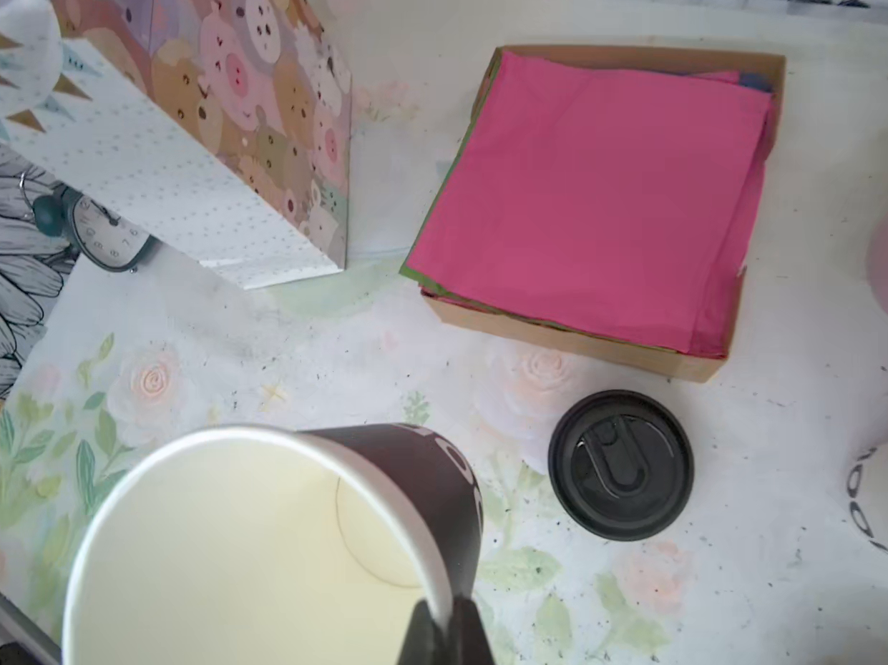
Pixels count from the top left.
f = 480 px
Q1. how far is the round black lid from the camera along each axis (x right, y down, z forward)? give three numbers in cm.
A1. (11.2, 6.1, 31.1)

